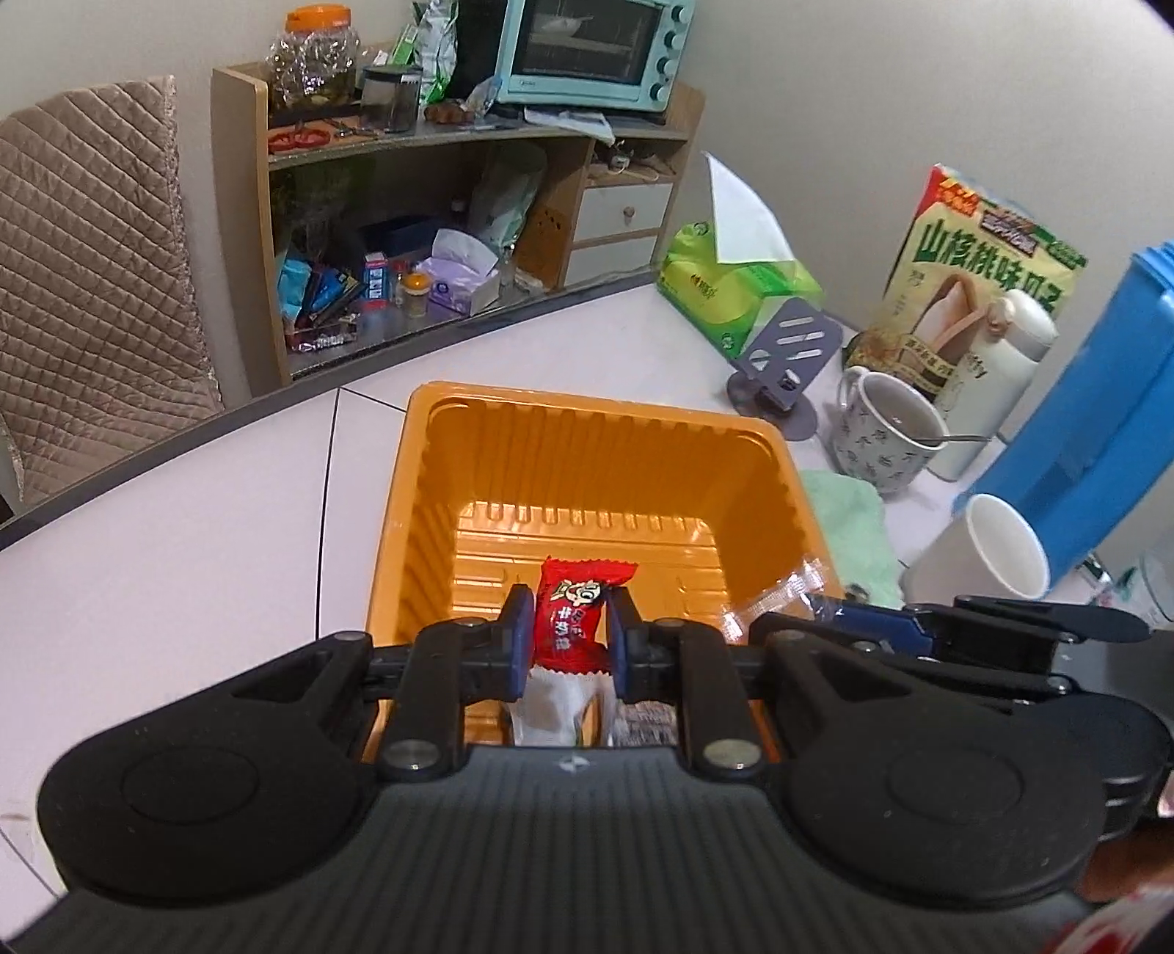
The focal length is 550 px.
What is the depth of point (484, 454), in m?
0.30
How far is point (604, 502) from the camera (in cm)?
32.6
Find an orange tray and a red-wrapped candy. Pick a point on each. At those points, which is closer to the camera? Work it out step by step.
Orange tray: pixel (503, 481), depth ≈ 30.9 cm
Red-wrapped candy: pixel (572, 588), depth ≈ 15.2 cm
Comparison: 15.2 < 30.9
Closer to the camera: red-wrapped candy
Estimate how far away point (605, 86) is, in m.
0.89
